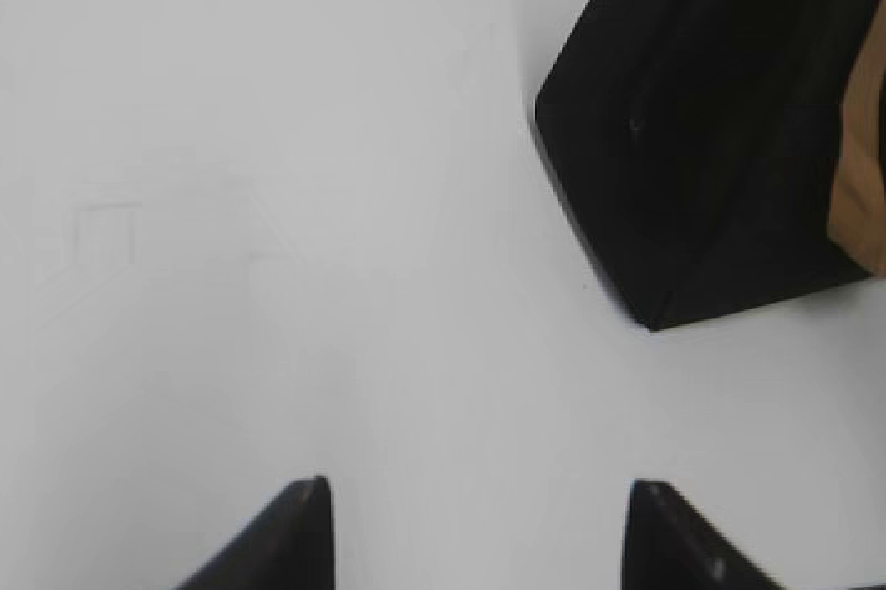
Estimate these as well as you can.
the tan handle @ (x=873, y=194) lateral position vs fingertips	Right: 0.191 m
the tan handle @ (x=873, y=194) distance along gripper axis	0.293 m
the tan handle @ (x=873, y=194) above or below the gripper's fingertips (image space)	Above
